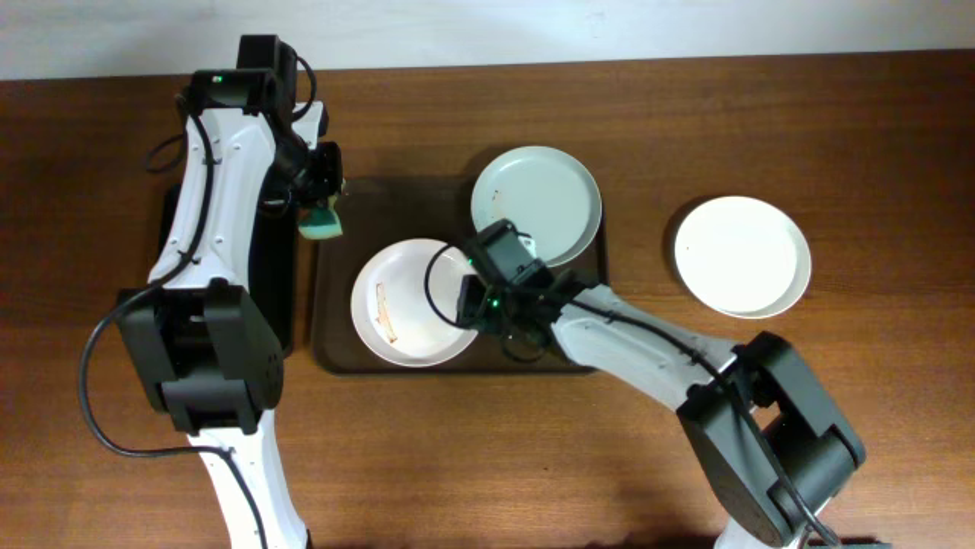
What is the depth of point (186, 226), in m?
0.54
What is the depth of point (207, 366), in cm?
53.9
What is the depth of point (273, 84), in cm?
62.9
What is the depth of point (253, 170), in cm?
59.7
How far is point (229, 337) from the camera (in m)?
0.51
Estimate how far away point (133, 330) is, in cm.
50.4
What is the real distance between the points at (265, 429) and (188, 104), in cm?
28.9
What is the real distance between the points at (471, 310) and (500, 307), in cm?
4.3
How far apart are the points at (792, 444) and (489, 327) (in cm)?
39.7
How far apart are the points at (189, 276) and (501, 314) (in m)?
0.36
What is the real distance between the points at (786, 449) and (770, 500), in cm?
4.1
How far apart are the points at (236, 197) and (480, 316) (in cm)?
33.5
